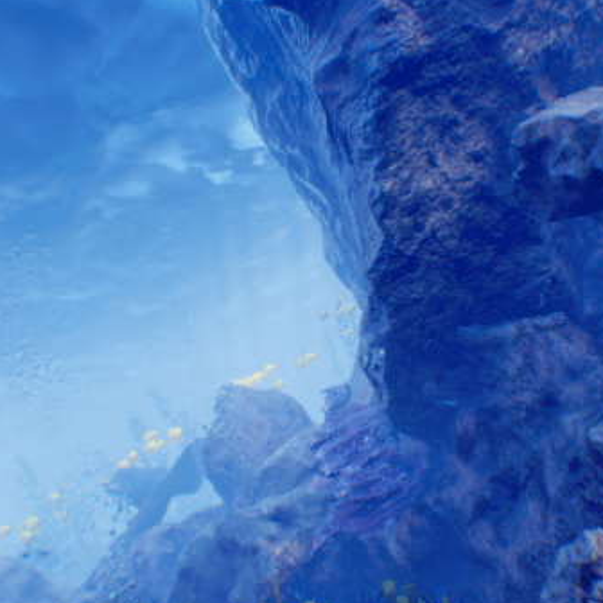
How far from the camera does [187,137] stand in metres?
18.1

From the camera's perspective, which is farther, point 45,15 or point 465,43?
point 45,15

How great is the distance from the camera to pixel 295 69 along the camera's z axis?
9.51 m

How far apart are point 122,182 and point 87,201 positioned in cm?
138

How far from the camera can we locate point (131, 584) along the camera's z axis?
12.6 m

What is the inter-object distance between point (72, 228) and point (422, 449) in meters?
16.0

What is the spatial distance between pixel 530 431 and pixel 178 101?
1344cm

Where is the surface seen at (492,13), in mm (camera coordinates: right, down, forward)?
(1996, -3001, 5925)

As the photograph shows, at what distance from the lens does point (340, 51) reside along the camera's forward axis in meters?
6.38

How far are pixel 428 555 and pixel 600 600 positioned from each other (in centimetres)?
377

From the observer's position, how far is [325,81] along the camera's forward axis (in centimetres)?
651

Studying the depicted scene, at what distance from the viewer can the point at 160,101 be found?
15.6 meters

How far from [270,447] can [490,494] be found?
7744mm

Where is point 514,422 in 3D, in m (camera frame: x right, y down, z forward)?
(2.34, 1.33, 6.28)

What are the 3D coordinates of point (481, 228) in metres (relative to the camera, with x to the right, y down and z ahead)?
(1.97, -0.79, 6.20)

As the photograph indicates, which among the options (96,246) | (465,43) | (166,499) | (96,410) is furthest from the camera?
(96,410)

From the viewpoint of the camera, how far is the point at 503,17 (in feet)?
19.5

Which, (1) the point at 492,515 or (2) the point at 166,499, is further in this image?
(2) the point at 166,499

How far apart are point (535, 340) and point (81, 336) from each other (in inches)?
1256

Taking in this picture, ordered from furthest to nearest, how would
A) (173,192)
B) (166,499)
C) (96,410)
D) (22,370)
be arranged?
(96,410) → (22,370) → (173,192) → (166,499)

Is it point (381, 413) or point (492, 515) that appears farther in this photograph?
point (381, 413)

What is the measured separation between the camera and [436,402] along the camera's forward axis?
735 centimetres

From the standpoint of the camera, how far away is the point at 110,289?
2850cm
